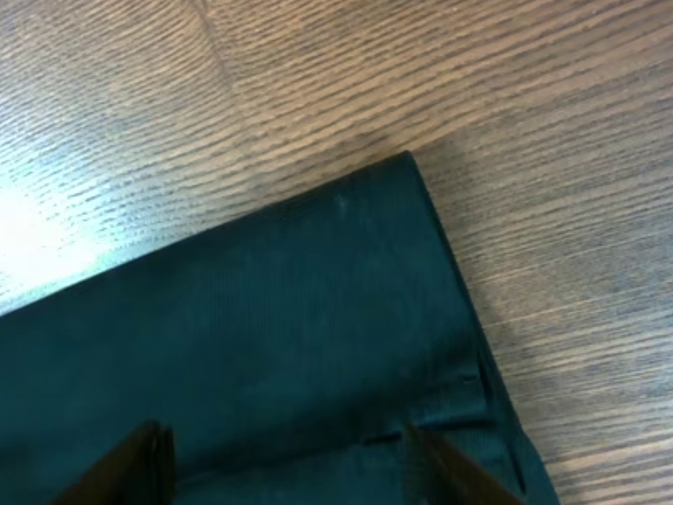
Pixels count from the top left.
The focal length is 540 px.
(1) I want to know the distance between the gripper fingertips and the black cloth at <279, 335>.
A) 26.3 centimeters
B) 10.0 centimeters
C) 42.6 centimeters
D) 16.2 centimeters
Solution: B
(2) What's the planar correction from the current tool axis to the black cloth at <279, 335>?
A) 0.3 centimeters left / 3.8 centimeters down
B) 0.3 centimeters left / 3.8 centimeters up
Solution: A
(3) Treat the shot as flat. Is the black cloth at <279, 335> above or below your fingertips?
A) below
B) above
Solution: B
